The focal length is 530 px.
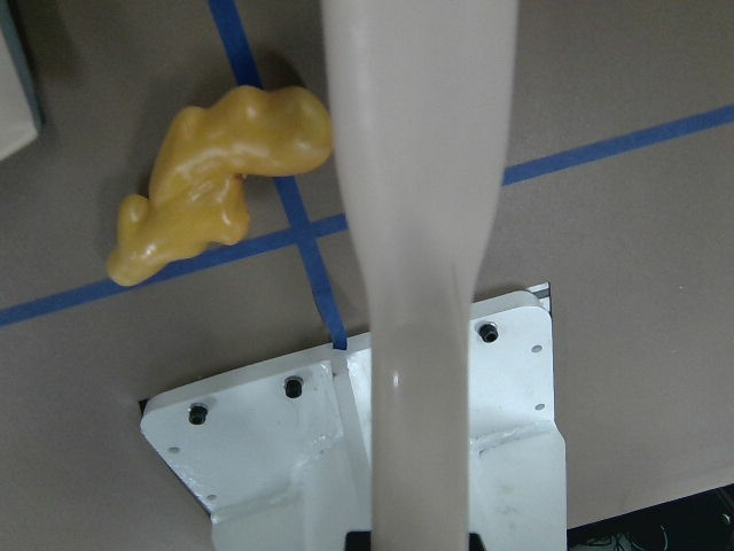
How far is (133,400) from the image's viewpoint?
1.061 ft

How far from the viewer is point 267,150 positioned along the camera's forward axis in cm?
21.7

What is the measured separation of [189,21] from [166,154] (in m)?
0.053

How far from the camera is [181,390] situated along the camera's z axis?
31.9cm

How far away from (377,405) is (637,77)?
0.715 feet

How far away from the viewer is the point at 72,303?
0.911 feet

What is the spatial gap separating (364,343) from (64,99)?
193 millimetres

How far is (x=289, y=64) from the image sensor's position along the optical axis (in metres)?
0.225

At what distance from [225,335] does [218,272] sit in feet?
0.144

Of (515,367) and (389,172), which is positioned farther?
(515,367)

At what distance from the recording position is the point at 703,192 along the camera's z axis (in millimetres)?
298

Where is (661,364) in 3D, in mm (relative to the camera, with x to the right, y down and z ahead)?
(212, 66, 383)

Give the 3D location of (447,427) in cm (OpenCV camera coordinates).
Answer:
(1.8, 3.5, 12.1)

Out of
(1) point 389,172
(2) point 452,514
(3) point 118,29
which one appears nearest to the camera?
(2) point 452,514

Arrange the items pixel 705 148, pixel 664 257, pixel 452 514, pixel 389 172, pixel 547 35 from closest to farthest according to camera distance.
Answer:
pixel 452 514, pixel 389 172, pixel 547 35, pixel 705 148, pixel 664 257

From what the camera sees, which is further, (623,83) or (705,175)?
(705,175)

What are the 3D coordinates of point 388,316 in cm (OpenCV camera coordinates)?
(0.5, 1.0, 12.8)

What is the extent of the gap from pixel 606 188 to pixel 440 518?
22.6cm

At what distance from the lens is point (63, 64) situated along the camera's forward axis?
211mm

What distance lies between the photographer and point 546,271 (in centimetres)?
31.5

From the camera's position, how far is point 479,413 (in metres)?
0.364

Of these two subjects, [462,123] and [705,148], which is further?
[705,148]

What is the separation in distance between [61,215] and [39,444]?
17.3 centimetres
